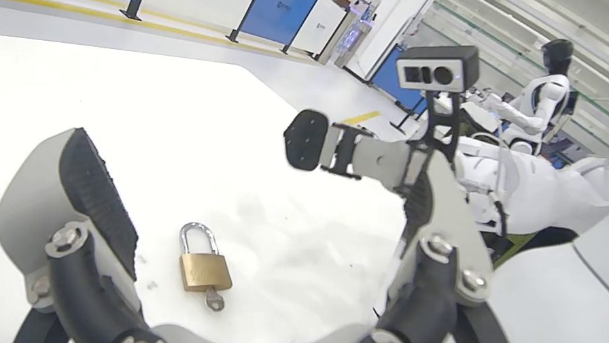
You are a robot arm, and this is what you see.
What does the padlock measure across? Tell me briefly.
About 5 cm.
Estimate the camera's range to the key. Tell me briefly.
That's 29 cm.
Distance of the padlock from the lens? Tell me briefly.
I'd estimate 31 cm.
